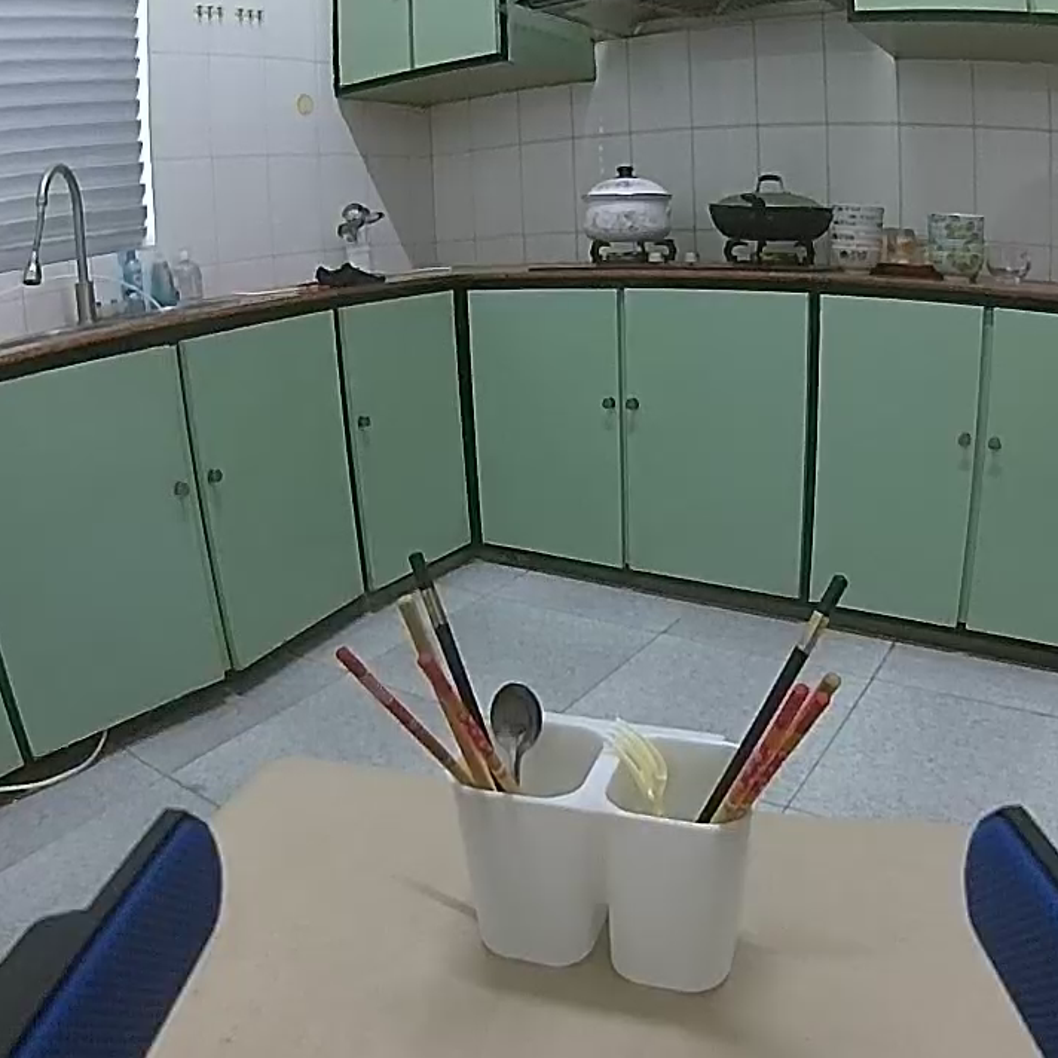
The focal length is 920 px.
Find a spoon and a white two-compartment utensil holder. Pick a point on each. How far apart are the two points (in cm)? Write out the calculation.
Spoon: pixel (513, 706), depth ≈ 48.4 cm
White two-compartment utensil holder: pixel (571, 853), depth ≈ 43.8 cm
Difference in the image plane ≈ 7.5 cm
Depth difference = 48.4 - 43.8 = 4.6 cm
Straight-line distance = √(difference in the image plane² + depth difference²) = √(7.5² + 4.6²) = 8.8 cm
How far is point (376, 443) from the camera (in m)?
2.11
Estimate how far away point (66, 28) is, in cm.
162.6
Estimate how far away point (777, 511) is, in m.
2.01
